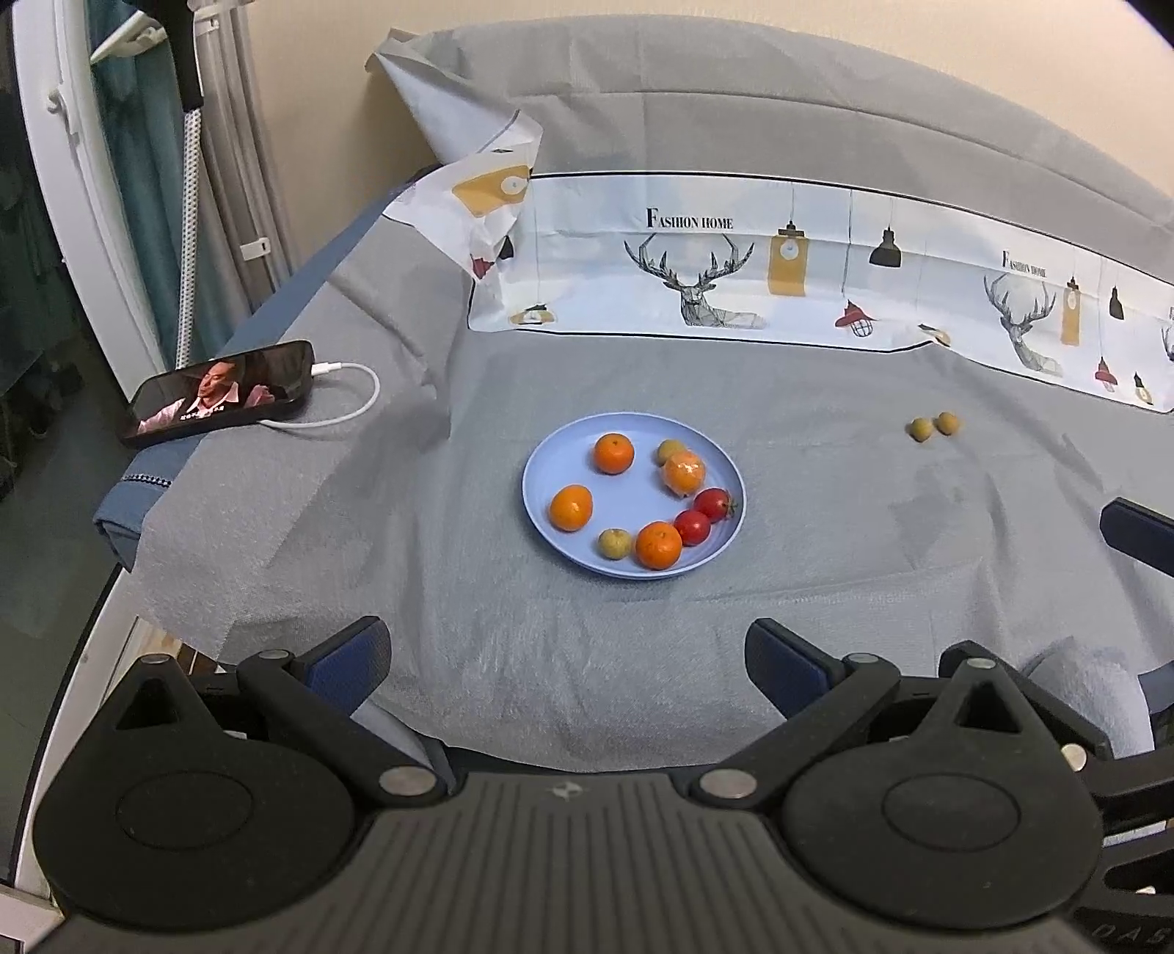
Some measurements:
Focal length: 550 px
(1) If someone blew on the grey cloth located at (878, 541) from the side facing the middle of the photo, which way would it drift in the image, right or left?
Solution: right
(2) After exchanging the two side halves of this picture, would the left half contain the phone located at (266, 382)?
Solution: no
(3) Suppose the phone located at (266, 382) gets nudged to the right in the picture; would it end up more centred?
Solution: yes
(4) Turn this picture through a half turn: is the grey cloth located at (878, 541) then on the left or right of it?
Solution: left
